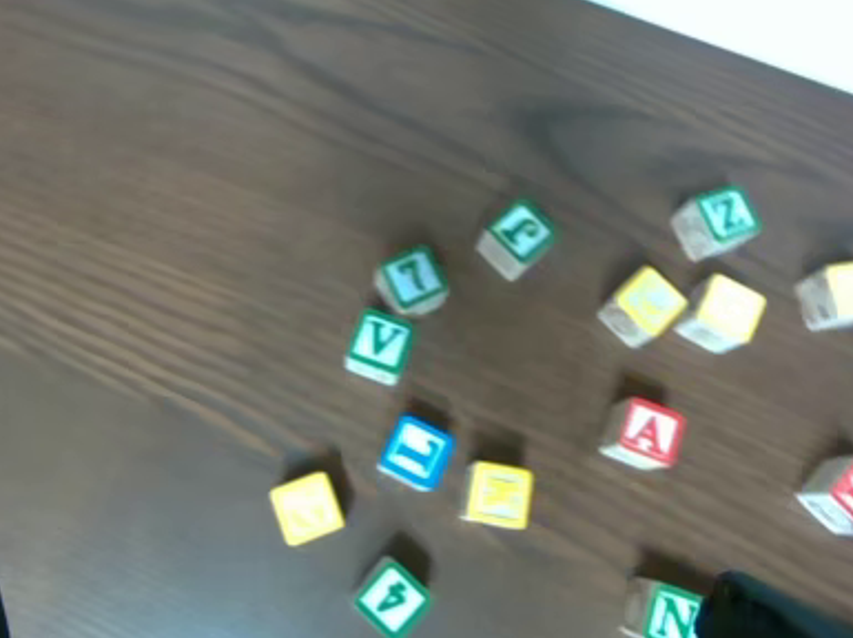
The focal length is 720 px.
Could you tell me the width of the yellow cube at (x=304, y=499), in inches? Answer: approx. 1.2 in
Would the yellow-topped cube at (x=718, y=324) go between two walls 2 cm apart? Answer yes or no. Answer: no
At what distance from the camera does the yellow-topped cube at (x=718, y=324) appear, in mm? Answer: approx. 393 mm
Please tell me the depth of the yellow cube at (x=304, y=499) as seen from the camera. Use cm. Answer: approx. 37.0 cm
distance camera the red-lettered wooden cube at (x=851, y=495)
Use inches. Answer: approx. 14.7 in
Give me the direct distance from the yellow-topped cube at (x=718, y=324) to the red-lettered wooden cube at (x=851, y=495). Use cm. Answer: approx. 11.1 cm
